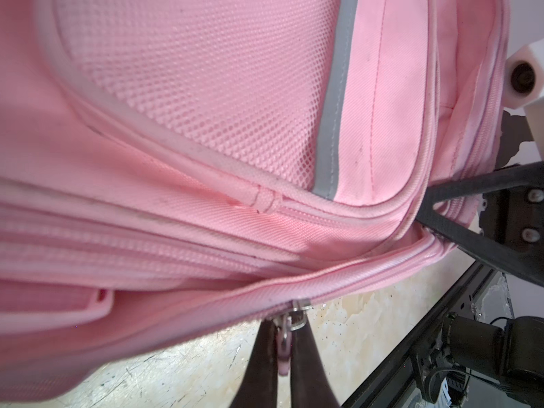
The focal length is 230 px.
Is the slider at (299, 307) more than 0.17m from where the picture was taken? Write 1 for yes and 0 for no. 0
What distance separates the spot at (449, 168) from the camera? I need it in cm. It's about 13.7cm away.
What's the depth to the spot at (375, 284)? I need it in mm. The depth is 110mm.
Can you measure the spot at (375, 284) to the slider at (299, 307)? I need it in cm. About 5.1cm apart.
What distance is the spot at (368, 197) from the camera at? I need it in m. I'd estimate 0.089m.
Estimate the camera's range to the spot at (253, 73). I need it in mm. It's 71mm away.
